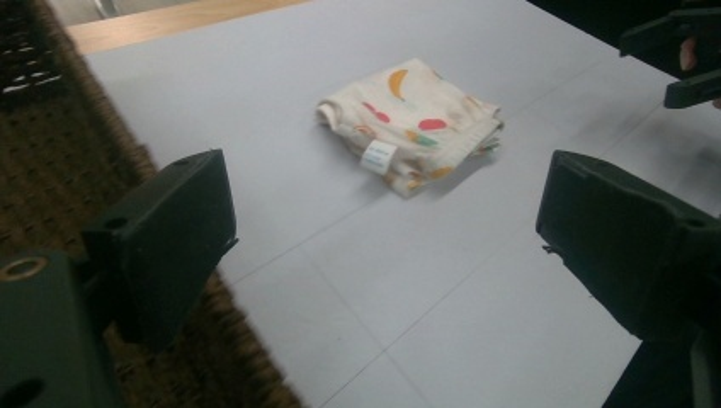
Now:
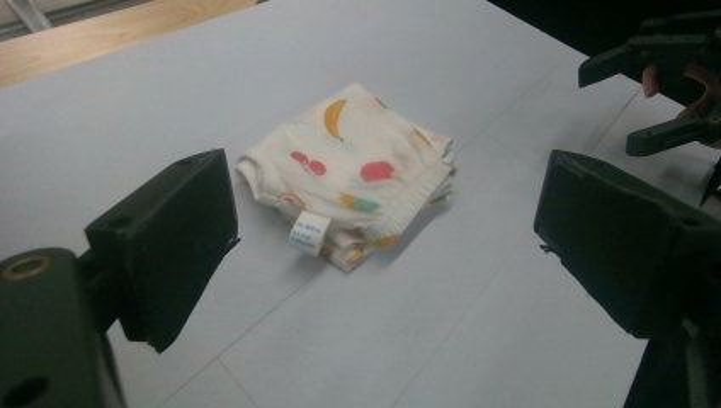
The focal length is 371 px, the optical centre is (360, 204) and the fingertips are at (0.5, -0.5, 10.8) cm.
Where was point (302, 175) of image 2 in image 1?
[371, 119]
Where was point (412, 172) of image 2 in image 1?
[464, 125]
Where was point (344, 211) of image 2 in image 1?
[408, 143]
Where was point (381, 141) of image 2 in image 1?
[437, 104]
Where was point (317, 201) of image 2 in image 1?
[386, 133]
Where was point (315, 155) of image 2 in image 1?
[381, 108]
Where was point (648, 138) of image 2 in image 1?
[687, 87]
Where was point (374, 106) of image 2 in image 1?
[432, 77]
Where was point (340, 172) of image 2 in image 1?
[402, 123]
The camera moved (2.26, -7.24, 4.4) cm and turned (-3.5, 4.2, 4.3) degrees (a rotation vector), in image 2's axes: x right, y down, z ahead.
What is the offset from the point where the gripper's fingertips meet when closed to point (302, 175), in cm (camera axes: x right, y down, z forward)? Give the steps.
Match in image 1: (371, 119)
Lens distortion: small
Without the rotation = (371, 119) rotated by (3.5, -4.2, -4.3) degrees = (336, 95)
Disparity in y = 95 - 175 = -80 px
Pixels from centre = 95 - 204 = -109 px
Depth = (focal length * move down - pixels from centre * move ahead) / disparity = (371 * (-7.24) - (-109) * 4.4) / (-80) = (-2686.04 - (-479.6)) / (-80) = -2206.44 / (-80) = 27.6 cm
Right of the camera = (x - centre x) * depth / focal length = (302 - 360) * 27.6 / 371 = -4.3 cm
Down from the camera = (y - centre y) * depth / focal length = (175 - 204) * 27.6 / 371 = -2.2 cm
Offset = (right, down, depth) - fingertips = (-4.3, -2.2, 27.6) - (0.5, -0.5, 10.8) = (-4.8, -1.7, 16.8) cm
Would the fingertips close on that exact spot? no
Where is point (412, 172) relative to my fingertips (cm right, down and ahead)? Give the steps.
Match in image 1: (464, 125)
Lens distortion: small
Without the rotation = (464, 125) rotated by (3.5, -4.2, -4.3) degrees = (430, 96)
Disparity in y = 96 - 172 = -76 px
Pixels from centre = 96 - 204 = -108 px
Depth = (focal length * move down - pixels from centre * move ahead) / disparity = (371 * (-7.24) - (-108) * 4.4) / (-76) = (-2686.04 - (-475.2)) / (-76) = -2210.84 / (-76) = 29.1 cm
Right of the camera = (x - centre x) * depth / focal length = (412 - 360) * 29.1 / 371 = 4.1 cm
Down from the camera = (y - centre y) * depth / focal length = (172 - 204) * 29.1 / 371 = -2.5 cm
Offset = (right, down, depth) - fingertips = (4.1, -2.5, 29.1) - (0.5, -0.5, 10.8) = (3.6, -2.0, 18.3) cm
Would the fingertips close on that exact spot? no
